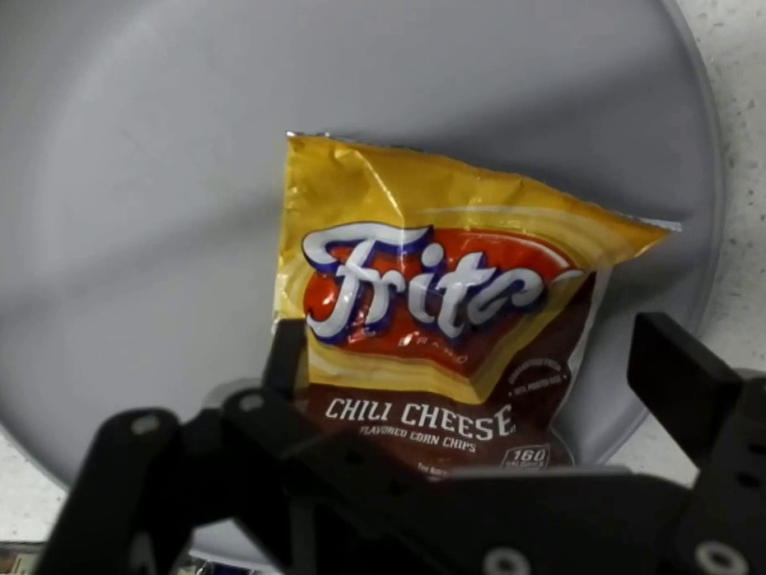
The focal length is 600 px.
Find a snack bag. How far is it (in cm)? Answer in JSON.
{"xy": [447, 260], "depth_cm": 18.6}
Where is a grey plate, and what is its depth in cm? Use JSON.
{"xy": [118, 94], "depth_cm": 19.1}
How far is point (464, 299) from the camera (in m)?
0.185
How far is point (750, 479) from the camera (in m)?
0.084
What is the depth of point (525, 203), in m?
0.186
